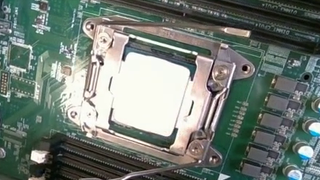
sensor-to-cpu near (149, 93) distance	6 in.
